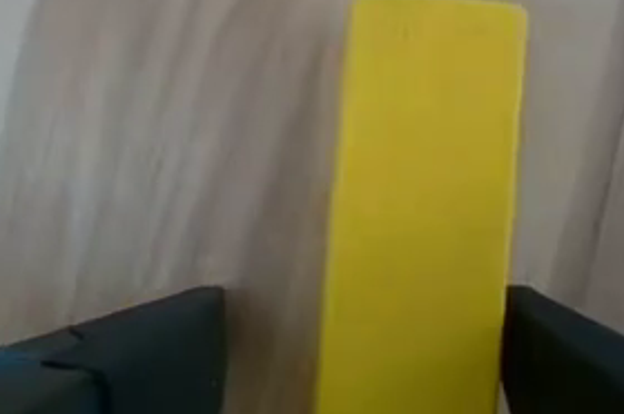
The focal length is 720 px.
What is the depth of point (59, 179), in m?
0.111
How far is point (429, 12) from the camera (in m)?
0.095
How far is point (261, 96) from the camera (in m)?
0.111
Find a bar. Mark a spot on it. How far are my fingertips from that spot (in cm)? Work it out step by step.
Where the fingertips would meet: pixel (364, 325), depth ≈ 11.0 cm
Bar: pixel (415, 259), depth ≈ 9.3 cm
Ahead = object depth - fingertip depth = 9.3 - 11.0 = -1.7 cm
Right of the fingertips ≈ 0.5 cm
Down from the fingertips ≈ -1.1 cm
Distance = √(ahead² + right² + down²) = √((-1.7)² + 0.5² + (-1.1)²) = 2.1 cm
